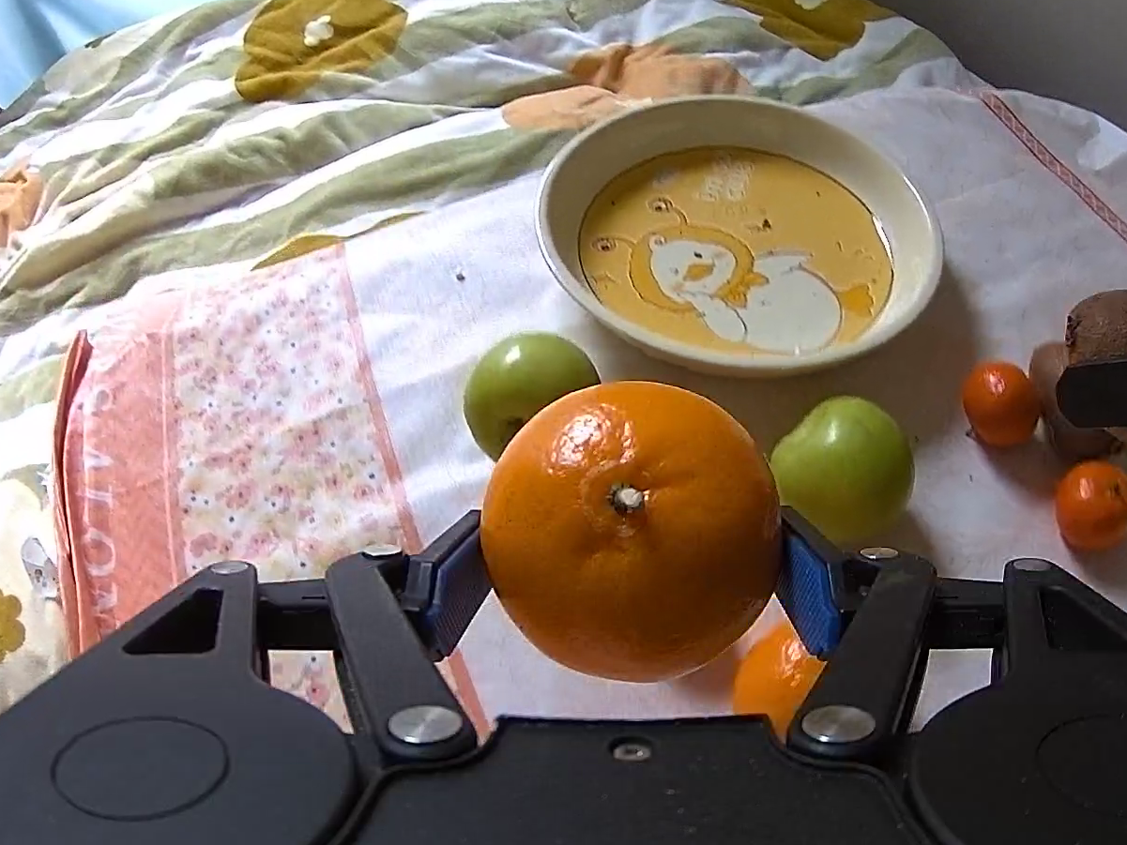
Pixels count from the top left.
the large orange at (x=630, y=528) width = 5 cm.
